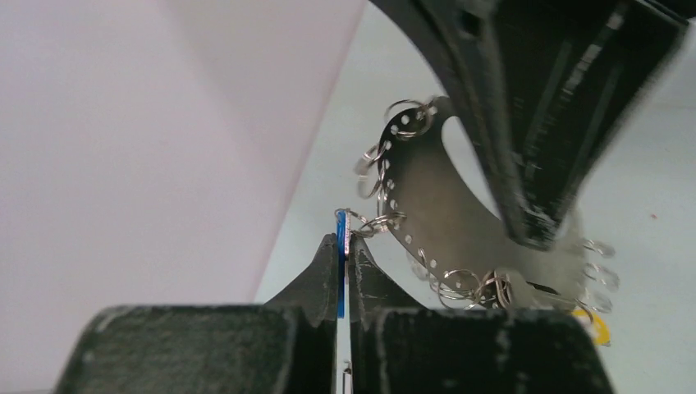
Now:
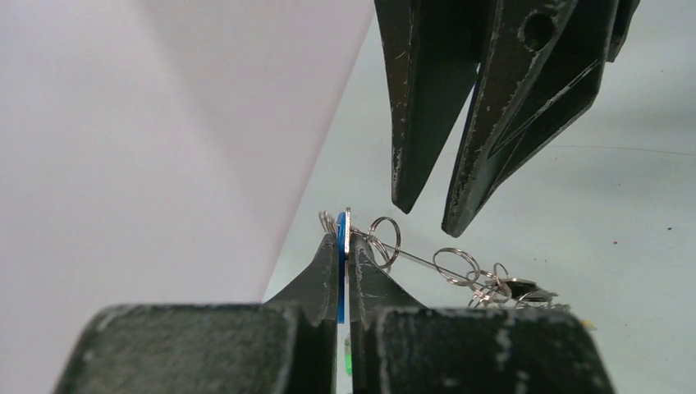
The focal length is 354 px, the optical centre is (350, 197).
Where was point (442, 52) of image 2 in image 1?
moved
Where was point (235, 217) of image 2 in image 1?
[241, 171]
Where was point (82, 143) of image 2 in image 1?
[75, 93]
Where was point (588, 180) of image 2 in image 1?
[627, 144]
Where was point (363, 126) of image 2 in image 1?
[375, 74]
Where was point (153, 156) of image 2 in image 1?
[152, 107]
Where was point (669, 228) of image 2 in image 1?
out of view
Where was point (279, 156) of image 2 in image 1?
[286, 106]
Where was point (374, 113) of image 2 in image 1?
[388, 59]
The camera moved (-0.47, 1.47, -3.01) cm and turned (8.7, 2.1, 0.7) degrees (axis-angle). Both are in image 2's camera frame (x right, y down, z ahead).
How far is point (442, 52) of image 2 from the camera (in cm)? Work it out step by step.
Match in image 1: it moved, so can't triangulate
Depth by eye ≈ 13.4 cm
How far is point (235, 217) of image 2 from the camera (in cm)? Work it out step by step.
Match in image 1: (241, 171)
Lens distortion: small
With the camera's turn undone = (241, 171) rotated by (-8.7, -2.1, -0.7) degrees = (227, 226)
Shift in y = 226 - 217 = 9 px, too small to triangulate
Depth by eye ≈ 69.4 cm
